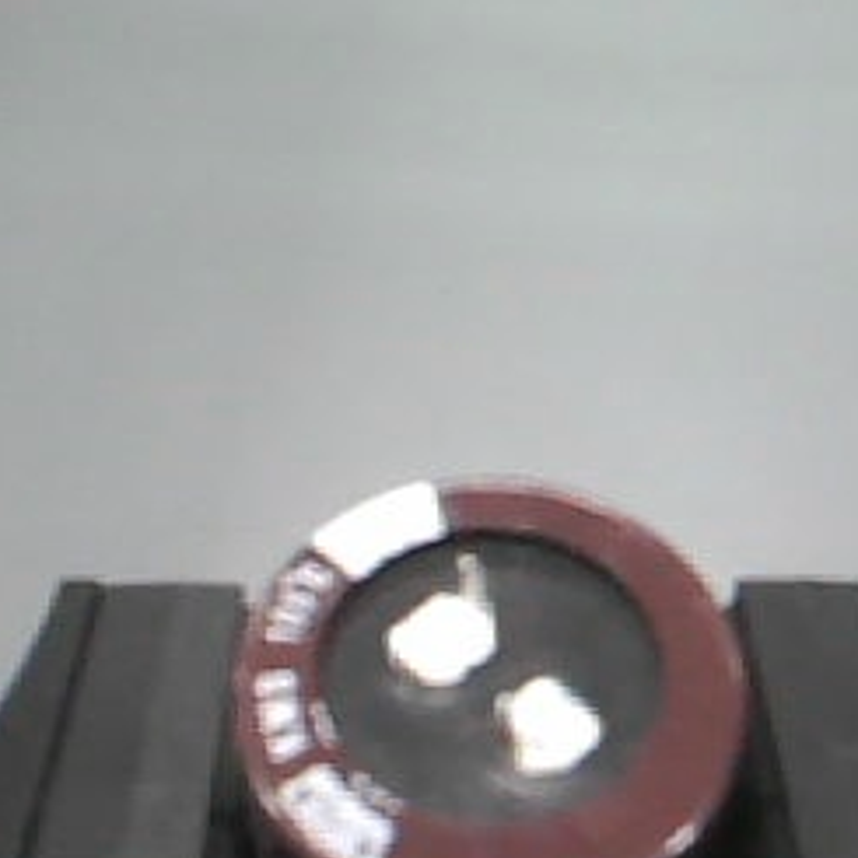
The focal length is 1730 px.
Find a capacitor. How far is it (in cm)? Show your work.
Position in the image: (492, 681)
Edge pixels: (253, 808), (719, 808)
Apparent span = 719 - 253 = 466 px
True span ≈ 3.0 cm
Distance from the camera = focal length * true span / apparent span = 1730 * 3.0 / 466 = 11.1 cm
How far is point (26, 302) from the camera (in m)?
1.651
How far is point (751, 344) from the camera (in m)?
1.597
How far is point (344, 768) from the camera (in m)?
0.108
